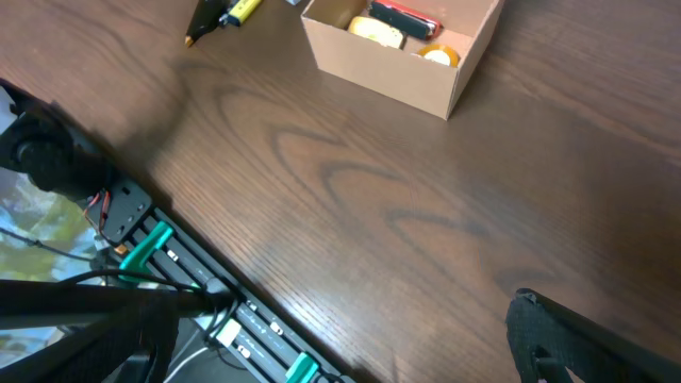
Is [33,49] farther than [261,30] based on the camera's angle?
Yes

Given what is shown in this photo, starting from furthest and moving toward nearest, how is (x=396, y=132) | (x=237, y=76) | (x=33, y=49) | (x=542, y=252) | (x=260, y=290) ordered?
(x=33, y=49)
(x=237, y=76)
(x=396, y=132)
(x=260, y=290)
(x=542, y=252)

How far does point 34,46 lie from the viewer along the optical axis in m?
0.60

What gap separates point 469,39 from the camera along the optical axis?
0.46m

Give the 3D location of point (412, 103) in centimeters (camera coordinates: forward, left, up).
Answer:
(43.5, -9.4, 10.9)

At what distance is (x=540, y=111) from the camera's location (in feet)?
1.35

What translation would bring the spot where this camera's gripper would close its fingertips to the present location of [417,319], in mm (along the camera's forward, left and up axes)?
(266, -84, -101)

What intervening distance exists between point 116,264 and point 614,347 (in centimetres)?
47.5

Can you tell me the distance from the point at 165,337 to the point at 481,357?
33.8cm

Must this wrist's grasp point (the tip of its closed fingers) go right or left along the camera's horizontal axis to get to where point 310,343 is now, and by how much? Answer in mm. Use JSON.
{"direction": "left", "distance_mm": 29}

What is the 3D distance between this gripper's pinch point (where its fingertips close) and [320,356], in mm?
292

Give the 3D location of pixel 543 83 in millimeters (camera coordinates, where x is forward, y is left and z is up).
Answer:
(422, -254, 131)

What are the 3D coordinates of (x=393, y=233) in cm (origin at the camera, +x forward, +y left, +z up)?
(39.4, -6.3, -5.0)

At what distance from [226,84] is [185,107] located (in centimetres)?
6.8

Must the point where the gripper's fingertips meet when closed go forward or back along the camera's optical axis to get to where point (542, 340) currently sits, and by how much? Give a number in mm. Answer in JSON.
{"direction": "back", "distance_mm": 17}

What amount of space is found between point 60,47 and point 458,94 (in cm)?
66.1

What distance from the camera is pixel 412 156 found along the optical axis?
1.377 ft

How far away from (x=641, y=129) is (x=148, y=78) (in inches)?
26.06

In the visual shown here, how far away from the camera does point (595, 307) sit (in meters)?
0.34

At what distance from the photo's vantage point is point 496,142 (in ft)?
1.34

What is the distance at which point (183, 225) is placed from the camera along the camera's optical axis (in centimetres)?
44.3

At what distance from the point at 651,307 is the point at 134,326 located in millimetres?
438

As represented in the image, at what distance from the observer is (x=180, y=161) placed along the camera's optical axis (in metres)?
0.47

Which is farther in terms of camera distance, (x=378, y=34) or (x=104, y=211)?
(x=378, y=34)

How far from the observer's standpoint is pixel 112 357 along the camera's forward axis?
70 millimetres

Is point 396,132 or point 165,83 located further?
point 165,83

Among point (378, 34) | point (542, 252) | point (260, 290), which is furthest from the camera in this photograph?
point (378, 34)
